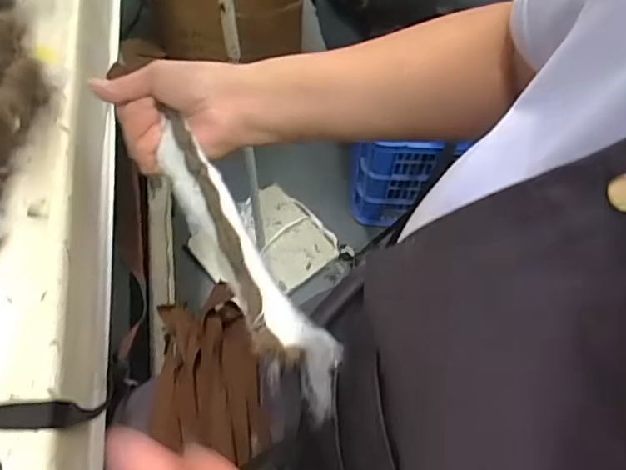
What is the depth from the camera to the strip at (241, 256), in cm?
35.1
